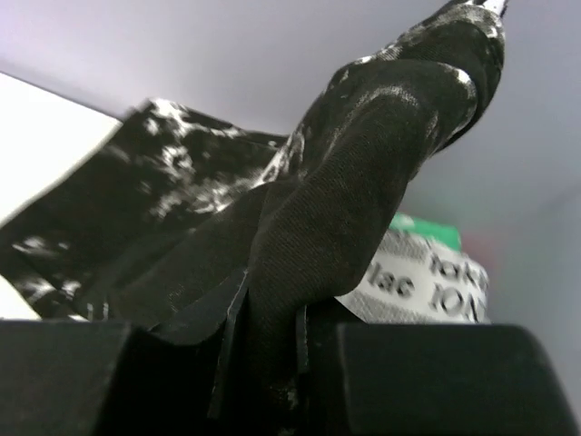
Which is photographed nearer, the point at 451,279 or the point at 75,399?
the point at 75,399

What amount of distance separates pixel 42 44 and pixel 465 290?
0.512 meters

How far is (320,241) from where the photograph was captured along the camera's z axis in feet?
0.322

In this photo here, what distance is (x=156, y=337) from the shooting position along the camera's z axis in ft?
0.126

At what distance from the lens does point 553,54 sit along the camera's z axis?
0.202 m

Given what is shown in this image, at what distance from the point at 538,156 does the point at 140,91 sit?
0.400 meters

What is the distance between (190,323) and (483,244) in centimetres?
34.6

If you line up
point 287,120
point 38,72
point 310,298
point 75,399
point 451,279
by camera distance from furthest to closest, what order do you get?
1. point 38,72
2. point 287,120
3. point 451,279
4. point 310,298
5. point 75,399

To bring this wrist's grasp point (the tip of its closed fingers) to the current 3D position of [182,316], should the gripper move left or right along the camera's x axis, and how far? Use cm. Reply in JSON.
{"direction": "left", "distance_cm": 1.9}

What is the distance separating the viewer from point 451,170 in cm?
31.4

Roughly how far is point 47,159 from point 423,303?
1.528ft

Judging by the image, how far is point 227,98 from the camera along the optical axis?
1.168ft

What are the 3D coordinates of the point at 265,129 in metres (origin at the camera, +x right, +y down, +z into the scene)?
(-0.027, -0.099, 0.374)

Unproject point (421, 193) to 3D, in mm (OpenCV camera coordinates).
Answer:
(131, -30, 356)

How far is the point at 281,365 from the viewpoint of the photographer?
0.089m

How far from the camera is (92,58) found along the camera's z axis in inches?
15.37

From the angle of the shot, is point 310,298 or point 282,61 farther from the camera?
point 282,61

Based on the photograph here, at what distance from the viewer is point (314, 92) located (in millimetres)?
303

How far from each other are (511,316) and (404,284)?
97mm

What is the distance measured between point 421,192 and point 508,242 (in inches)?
3.56

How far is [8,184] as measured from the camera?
0.424 meters

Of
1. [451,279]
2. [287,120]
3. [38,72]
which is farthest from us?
[38,72]

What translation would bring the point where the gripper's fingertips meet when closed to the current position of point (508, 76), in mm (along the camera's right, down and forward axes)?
(144, -109, 73)

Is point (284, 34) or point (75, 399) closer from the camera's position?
point (75, 399)

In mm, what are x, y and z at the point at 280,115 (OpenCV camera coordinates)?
(-11, -105, 347)

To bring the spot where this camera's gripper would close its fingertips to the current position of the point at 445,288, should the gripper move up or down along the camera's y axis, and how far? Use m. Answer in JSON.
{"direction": "down", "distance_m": 0.034}

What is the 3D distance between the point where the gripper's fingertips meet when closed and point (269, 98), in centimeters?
22.6
